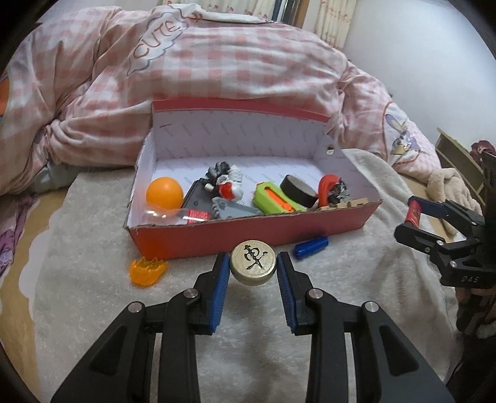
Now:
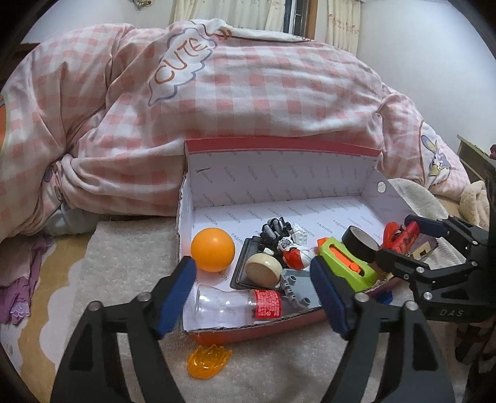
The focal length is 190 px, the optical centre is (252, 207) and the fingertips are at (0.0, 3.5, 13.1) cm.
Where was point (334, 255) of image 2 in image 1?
[268, 195]
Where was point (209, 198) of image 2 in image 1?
[170, 150]
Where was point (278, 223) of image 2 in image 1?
[221, 165]
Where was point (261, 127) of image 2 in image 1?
[213, 91]
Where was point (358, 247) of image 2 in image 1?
[295, 193]
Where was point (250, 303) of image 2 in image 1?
[184, 216]
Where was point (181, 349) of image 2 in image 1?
[129, 263]
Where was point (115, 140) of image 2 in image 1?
[98, 104]
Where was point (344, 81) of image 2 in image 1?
[297, 56]
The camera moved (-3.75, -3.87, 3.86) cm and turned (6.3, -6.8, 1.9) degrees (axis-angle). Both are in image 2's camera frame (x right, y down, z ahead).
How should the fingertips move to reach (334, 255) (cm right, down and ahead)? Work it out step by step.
Same point in image 1: (268, 195)
Lens distortion: too large to triangulate
Depth by eye ≈ 17.0 cm
Right of the camera ≈ 8.1 cm
Down from the camera ≈ 4.7 cm
From the fingertips = (right, down, depth) - fingertips = (8.1, 4.7, 17.0) - (0.0, 3.5, 13.1) = (8.1, 1.2, 3.9) cm
If I closed now, would that point be between the fingertips? no
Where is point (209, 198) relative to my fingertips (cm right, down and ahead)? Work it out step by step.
Same point in image 1: (170, 150)
Lens distortion: too large to triangulate
Depth by eye ≈ 22.9 cm
Right of the camera ≈ -5.3 cm
Down from the camera ≈ -1.2 cm
From the fingertips = (right, down, depth) - fingertips = (-5.3, -1.2, 22.9) - (0.0, 3.5, 13.1) = (-5.3, -4.7, 9.8) cm
If I closed now, would that point be between the fingertips? no
